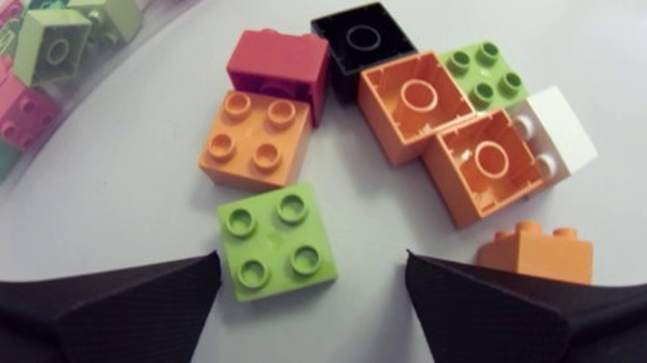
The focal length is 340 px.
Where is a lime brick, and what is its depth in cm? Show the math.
Position in the image: (278, 242)
Endpoints: (224, 258), (323, 230)
Size in pixels = sqrt((323 - 224)^2 + (258 - 230)^2) = 103 px
Physical size: about 3.2 cm
Depth = focal length * physical size / size in pixels = 340 * 3.2 / 103 = 10.6 cm
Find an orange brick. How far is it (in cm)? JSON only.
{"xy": [538, 254], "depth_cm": 8.4}
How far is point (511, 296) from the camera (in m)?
0.051
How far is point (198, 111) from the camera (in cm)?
14.1
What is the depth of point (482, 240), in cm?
11.6
